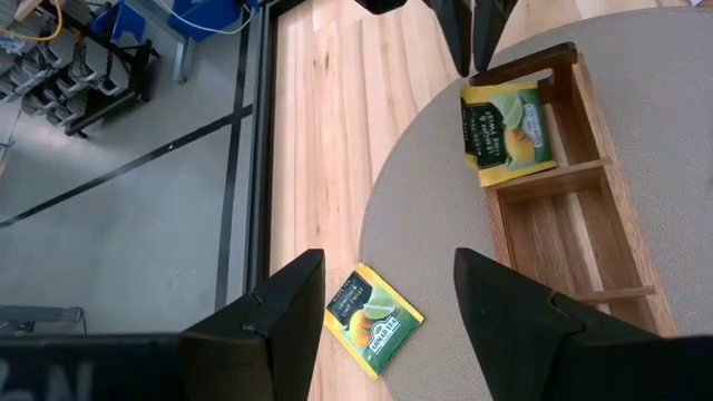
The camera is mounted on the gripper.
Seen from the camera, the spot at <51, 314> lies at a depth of 2.02 m.
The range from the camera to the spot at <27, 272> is 2.62 m.
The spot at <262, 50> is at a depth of 0.50 m.
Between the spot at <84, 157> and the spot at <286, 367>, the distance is 3.47 m.
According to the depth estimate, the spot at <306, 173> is 0.40 m from the camera.
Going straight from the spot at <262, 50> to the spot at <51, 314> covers 2.36 m.
